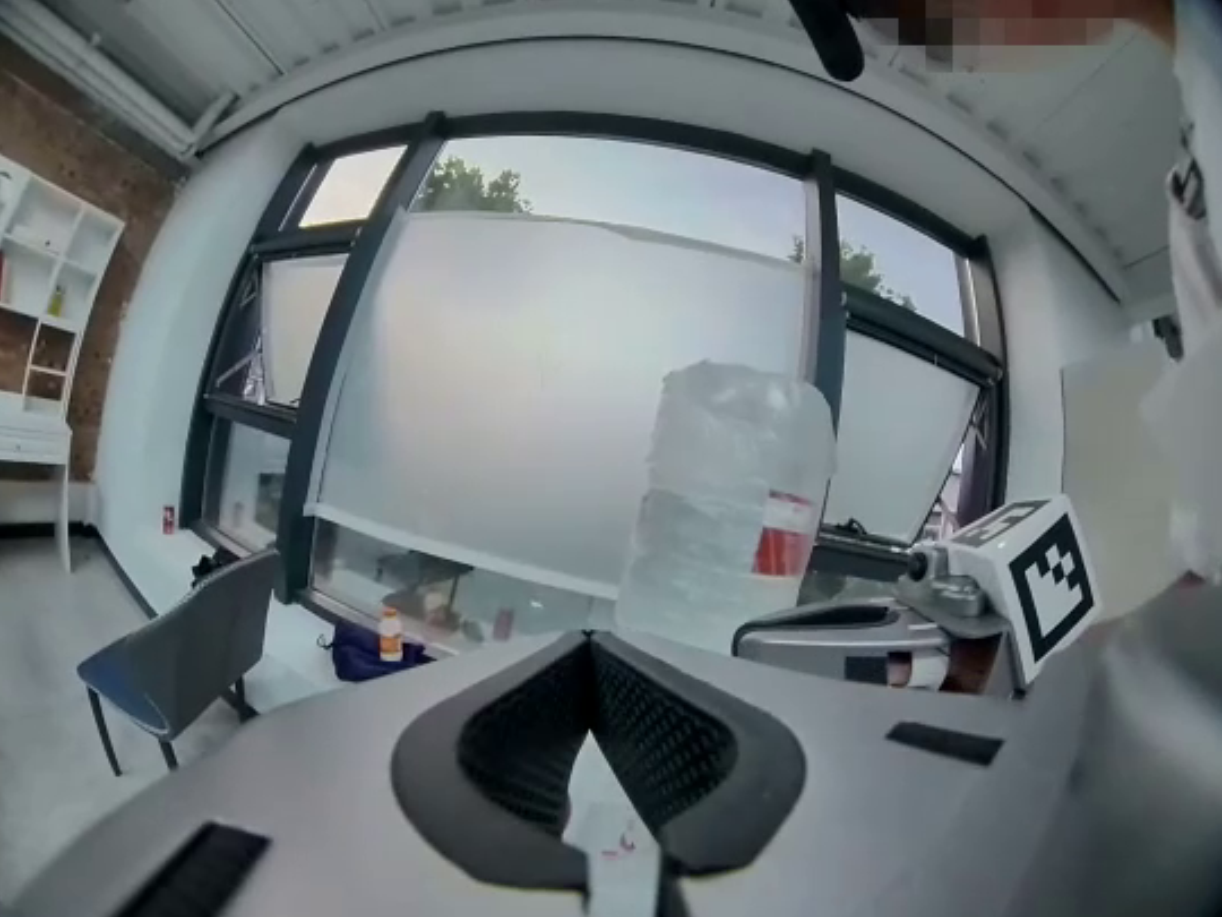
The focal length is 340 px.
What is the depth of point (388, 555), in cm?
111.9
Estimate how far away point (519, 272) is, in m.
1.09
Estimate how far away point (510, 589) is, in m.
1.07
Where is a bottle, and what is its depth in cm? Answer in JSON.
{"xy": [734, 508], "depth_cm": 37.6}
